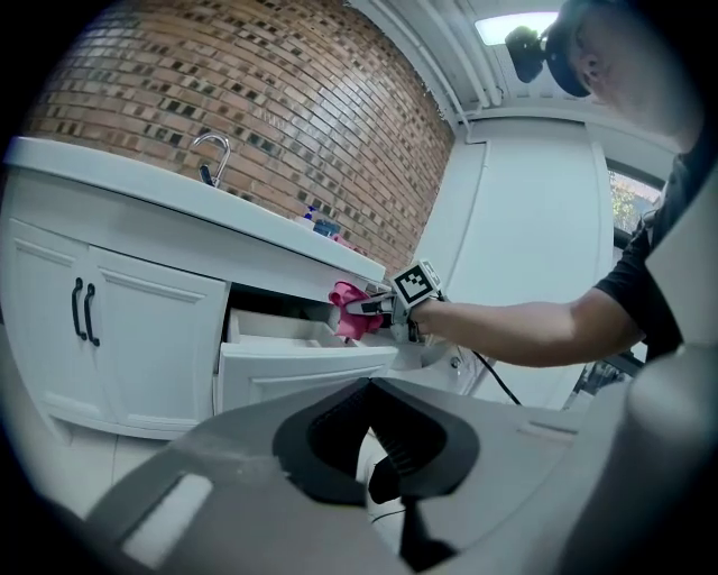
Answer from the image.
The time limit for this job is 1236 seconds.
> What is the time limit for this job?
1236 seconds.
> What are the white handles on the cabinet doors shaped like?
The handles are black, and they're curved.
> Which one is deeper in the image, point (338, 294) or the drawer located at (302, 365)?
Point (338, 294).
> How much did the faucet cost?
I can't tell the faucet's price from a photo.
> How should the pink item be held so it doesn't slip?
Pinch a thick fold firmly.
